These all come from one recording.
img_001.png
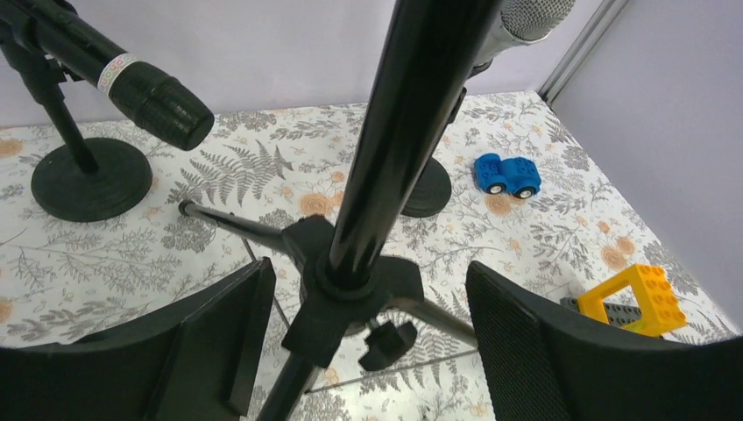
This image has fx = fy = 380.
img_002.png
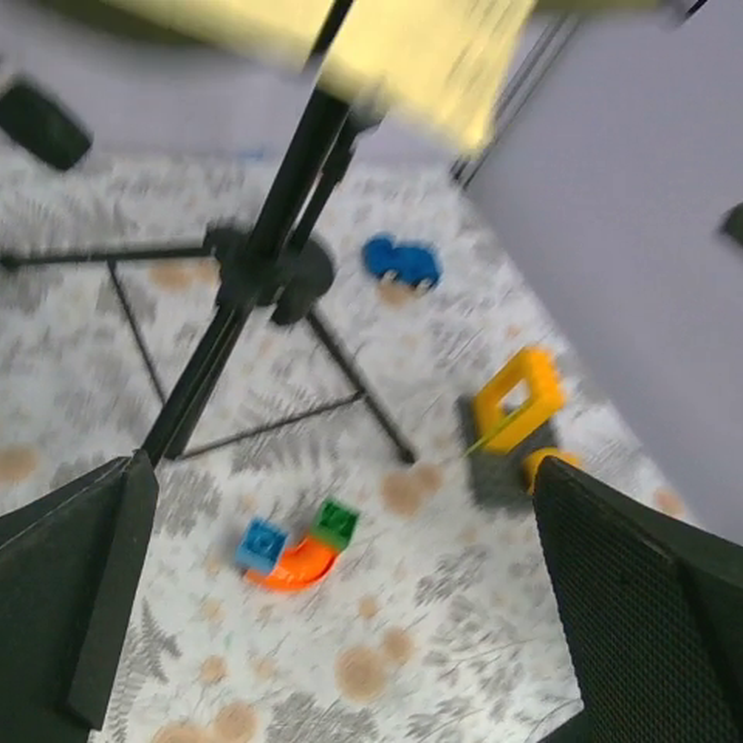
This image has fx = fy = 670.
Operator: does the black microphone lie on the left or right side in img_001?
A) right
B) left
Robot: B
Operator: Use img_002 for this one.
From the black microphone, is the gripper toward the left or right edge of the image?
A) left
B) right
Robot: B
